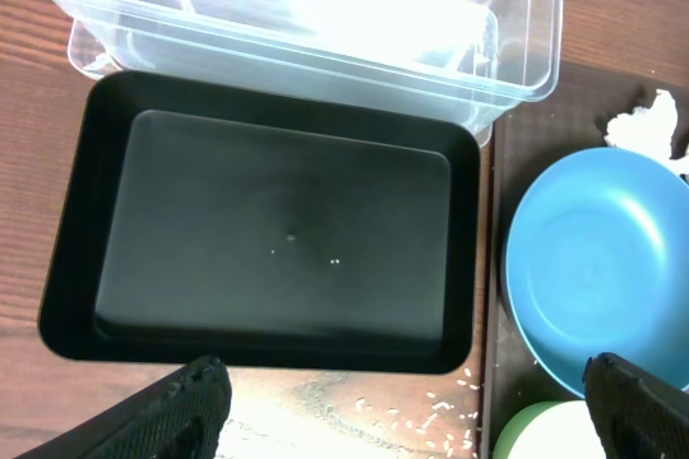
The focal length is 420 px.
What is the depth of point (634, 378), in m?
0.079
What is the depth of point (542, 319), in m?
0.345
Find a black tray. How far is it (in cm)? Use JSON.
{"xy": [267, 241], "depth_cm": 31.0}
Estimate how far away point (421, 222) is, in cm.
33.9
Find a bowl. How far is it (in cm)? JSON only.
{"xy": [615, 263], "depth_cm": 36.9}
